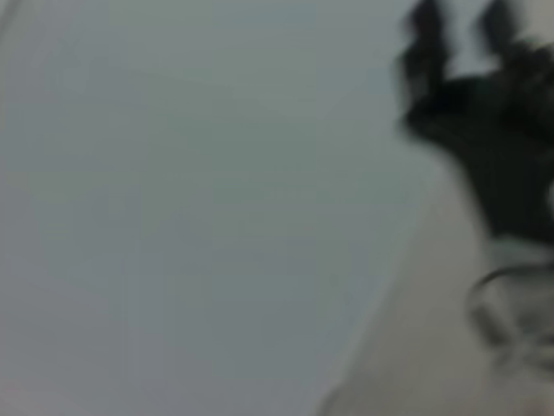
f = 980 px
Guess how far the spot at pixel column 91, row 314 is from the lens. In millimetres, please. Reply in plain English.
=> The distance from the camera to the spot at pixel column 91, row 314 is 780 mm.
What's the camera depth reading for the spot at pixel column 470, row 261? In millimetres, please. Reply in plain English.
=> Seen from the camera, the spot at pixel column 470, row 261 lies at a depth of 1745 mm.
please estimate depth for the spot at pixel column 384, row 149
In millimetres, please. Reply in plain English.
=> Relative to the camera, the spot at pixel column 384, row 149 sits at a depth of 787 mm.
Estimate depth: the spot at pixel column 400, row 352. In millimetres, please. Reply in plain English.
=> Along the camera's viewing axis, the spot at pixel column 400, row 352 is 1731 mm out.
